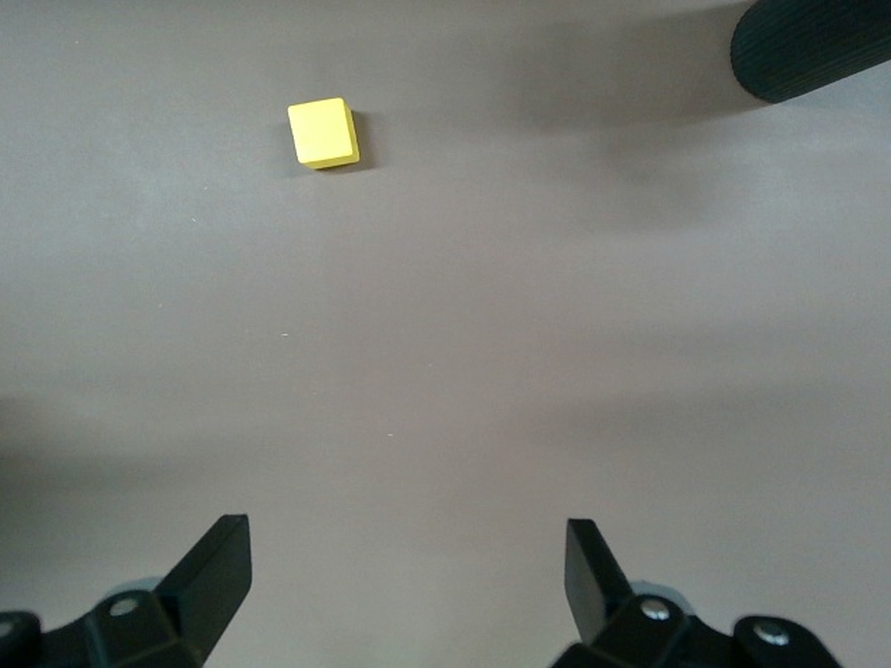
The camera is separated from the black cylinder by 39.6 centimetres.
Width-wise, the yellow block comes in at 5.5 centimetres.
